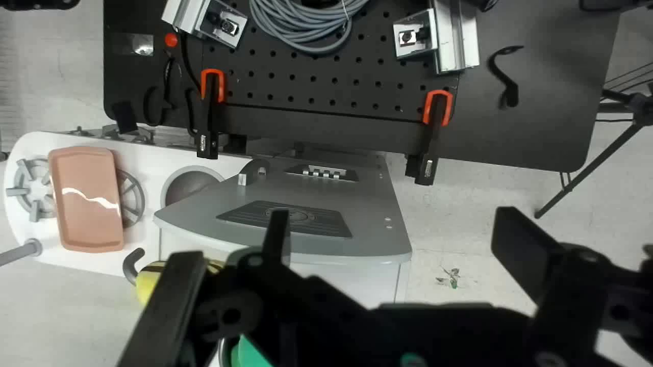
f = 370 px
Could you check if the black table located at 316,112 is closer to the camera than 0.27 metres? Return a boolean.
False
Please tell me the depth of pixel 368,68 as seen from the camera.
0.438 metres.
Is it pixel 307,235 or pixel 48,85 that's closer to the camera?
Pixel 307,235.
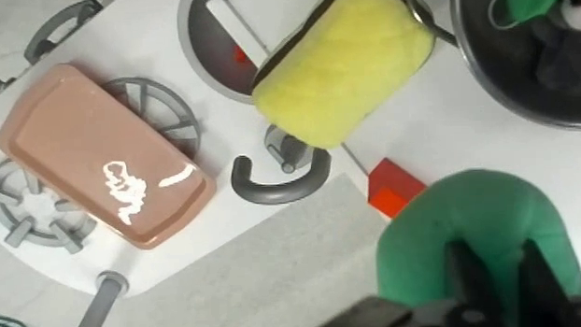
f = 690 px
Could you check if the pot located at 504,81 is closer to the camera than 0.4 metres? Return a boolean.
True
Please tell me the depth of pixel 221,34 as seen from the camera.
0.764 metres.
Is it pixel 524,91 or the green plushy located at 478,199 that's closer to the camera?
The green plushy located at 478,199.
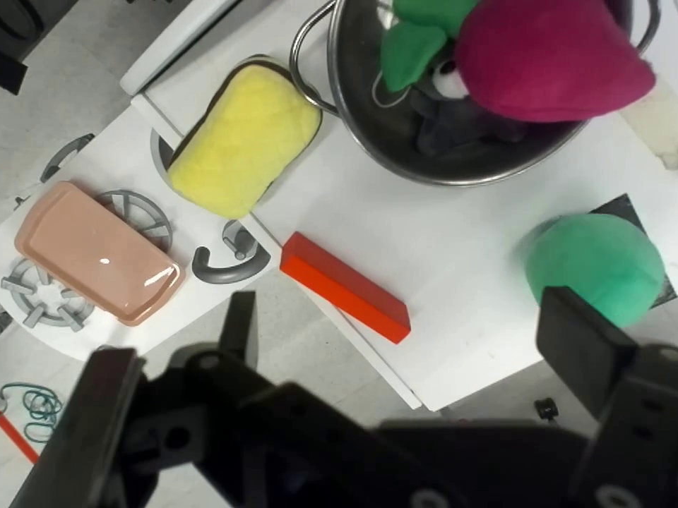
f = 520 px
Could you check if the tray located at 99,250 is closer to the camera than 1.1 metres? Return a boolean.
True
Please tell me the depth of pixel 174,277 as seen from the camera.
0.748 metres.
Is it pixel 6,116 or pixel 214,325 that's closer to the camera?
Pixel 6,116.
